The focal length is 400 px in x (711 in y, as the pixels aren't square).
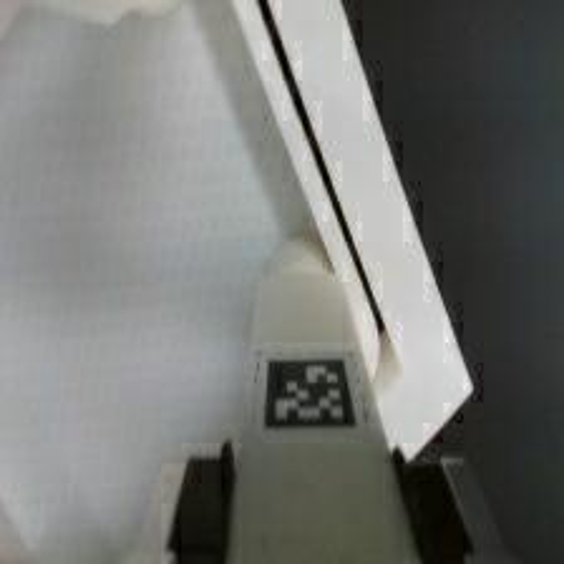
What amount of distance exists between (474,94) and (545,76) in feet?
0.093

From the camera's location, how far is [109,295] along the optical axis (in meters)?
0.178

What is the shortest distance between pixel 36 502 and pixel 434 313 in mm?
190

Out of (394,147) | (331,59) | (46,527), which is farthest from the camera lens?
(46,527)

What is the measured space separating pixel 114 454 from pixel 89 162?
0.253 ft

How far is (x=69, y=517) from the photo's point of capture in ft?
0.636

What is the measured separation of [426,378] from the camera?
6.05 inches

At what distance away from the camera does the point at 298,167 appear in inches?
5.62

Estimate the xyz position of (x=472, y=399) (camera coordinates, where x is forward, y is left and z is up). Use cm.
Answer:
(18.4, -8.6, -3.2)

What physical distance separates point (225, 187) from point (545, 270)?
0.462ft

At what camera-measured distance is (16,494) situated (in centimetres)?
19.2

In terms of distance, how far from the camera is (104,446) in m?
0.188

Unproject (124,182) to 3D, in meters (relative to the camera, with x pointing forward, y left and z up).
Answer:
(0.170, 0.069, 0.023)

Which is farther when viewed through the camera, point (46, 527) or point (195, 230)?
point (46, 527)

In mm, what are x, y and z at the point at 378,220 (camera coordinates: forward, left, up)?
(145, -34, 12)

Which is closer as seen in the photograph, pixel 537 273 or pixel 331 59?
pixel 331 59

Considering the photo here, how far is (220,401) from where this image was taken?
0.184 metres

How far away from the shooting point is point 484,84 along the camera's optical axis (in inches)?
6.45

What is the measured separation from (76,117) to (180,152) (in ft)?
0.142

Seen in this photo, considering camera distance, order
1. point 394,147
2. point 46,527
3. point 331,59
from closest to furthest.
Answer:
1. point 331,59
2. point 394,147
3. point 46,527

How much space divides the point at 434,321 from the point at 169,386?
0.380ft

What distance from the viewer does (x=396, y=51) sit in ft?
0.534
